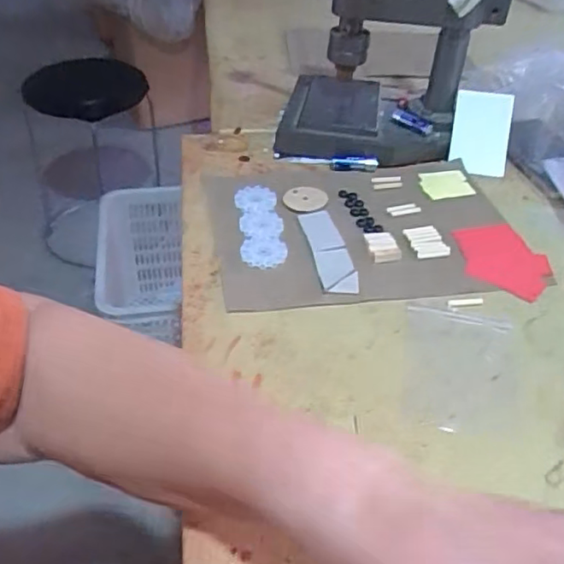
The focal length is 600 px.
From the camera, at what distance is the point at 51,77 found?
1422mm

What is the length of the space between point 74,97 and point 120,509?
2.990 feet

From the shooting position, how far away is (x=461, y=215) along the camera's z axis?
581 mm

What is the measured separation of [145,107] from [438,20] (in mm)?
1597

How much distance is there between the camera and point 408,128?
2.177 feet

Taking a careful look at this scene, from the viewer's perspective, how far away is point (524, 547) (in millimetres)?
175

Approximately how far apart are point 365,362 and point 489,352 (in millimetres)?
94

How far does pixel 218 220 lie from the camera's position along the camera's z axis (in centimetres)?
54.3

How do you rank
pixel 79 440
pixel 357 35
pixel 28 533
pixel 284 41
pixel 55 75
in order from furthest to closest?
1. pixel 55 75
2. pixel 28 533
3. pixel 284 41
4. pixel 357 35
5. pixel 79 440

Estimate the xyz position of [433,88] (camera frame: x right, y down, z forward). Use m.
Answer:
(0.169, -0.216, 0.669)

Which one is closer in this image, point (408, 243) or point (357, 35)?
point (408, 243)

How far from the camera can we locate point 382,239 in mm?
540

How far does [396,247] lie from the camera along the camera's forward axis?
0.537 m

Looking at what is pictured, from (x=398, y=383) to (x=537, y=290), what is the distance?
0.173 meters

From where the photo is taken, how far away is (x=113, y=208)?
1.387 metres

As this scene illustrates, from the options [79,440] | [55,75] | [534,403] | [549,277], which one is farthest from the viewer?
[55,75]

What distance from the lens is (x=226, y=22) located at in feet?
3.136

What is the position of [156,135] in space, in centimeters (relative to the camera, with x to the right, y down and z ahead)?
(-42.8, -50.1, 205.1)

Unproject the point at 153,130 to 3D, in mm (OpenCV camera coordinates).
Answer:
(-447, -528, 2089)

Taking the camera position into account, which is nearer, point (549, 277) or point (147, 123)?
point (549, 277)

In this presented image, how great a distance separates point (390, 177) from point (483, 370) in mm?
270

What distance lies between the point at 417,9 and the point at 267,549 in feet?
1.730

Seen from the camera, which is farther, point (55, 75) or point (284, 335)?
point (55, 75)
